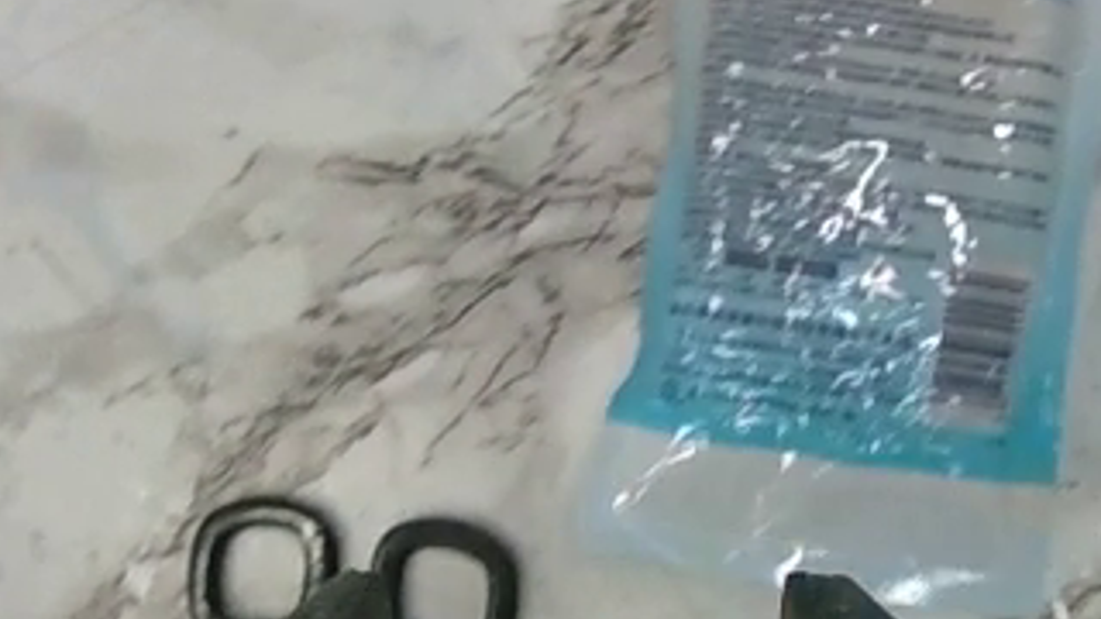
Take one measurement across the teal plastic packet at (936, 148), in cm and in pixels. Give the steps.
True span ≈ 8.1 cm
Edges: (676, 110), (1092, 171)
Span in the image = sqrt((1092 - 676)^2 + (171 - 110)^2) = 420 px
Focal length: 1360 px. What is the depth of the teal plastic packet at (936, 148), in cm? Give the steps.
Depth = focal length * true span / span in the image = 1360 * 8.1 / 420 = 26.2 cm
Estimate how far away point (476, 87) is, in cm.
27.3
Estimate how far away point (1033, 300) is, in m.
0.260
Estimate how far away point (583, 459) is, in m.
0.277
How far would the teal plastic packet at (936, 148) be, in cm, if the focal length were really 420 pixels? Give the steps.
Depth = focal length * true span / span in the image = 420 * 8.1 / 420 = 8.1 cm
